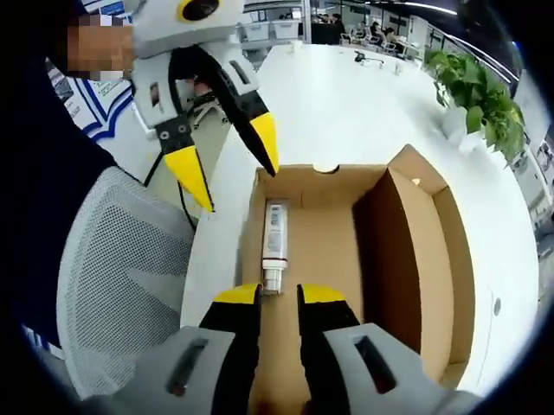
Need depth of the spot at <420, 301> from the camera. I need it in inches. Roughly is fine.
Approximately 4 in.
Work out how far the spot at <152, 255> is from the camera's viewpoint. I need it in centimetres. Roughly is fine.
Depth: 21 cm.
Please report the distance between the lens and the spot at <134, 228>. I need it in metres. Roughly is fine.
I'd say 0.19 m.
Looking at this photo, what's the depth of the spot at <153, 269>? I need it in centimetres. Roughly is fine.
Depth: 21 cm.
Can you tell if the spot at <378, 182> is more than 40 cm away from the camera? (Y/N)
N
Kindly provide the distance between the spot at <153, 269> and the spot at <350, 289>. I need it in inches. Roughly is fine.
Roughly 11 in.
